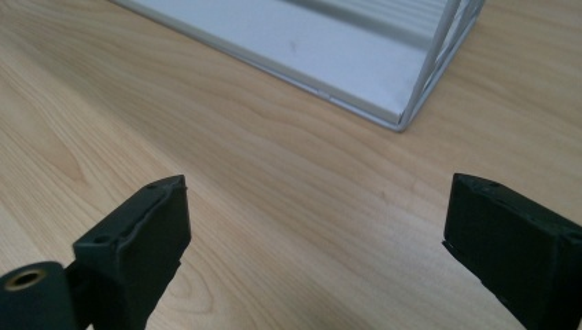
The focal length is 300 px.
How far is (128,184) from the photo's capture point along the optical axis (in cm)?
19.8

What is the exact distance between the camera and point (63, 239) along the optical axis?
0.591 feet

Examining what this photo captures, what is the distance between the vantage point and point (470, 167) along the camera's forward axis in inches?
7.90

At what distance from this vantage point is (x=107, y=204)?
19.1 cm
